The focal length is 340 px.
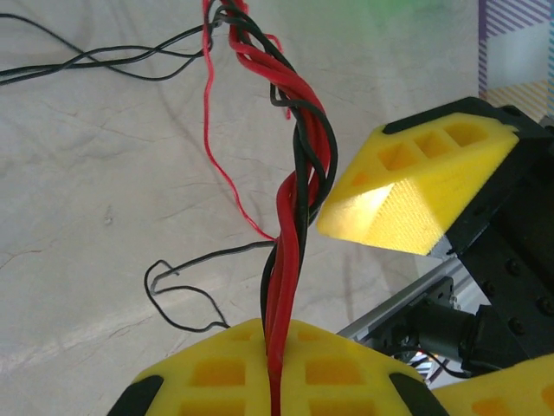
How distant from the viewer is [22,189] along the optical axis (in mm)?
172

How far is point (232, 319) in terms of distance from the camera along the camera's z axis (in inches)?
10.34

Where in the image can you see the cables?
(299, 173)

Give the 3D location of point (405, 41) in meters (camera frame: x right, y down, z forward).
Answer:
(0.158, -0.198, 0.398)

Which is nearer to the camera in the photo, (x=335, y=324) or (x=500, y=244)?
(x=500, y=244)

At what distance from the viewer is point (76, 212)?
0.19 metres

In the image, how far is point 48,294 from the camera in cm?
18.3

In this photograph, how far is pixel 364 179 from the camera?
9.9 cm

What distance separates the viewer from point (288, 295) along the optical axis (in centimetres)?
6.6

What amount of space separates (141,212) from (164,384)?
167 mm

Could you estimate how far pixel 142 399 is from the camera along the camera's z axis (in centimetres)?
5.6

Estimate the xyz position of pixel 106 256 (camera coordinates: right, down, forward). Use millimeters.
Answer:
(-98, 28, 201)

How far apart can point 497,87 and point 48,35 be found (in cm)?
68.0

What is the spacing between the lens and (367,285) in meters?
0.38

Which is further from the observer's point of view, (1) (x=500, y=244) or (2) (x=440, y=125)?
(1) (x=500, y=244)

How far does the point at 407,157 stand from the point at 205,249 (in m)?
0.17

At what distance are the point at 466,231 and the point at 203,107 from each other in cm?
17.9

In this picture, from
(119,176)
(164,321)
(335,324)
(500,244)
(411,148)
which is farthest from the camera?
(335,324)
